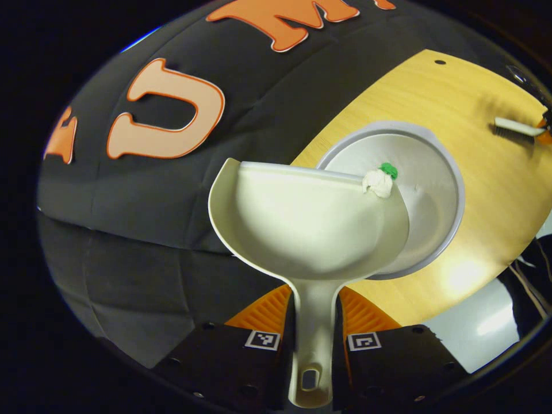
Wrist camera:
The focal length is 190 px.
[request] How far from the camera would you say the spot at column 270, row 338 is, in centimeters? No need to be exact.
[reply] 6 centimeters
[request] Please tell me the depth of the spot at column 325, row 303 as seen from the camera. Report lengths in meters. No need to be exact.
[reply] 0.10 meters
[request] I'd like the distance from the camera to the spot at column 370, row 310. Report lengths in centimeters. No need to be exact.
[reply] 8 centimeters
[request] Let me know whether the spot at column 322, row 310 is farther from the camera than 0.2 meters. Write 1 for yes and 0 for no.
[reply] 0
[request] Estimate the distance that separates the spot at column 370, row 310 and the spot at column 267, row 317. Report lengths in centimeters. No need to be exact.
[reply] 6 centimeters
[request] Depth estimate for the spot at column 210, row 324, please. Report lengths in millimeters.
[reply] 70 millimeters
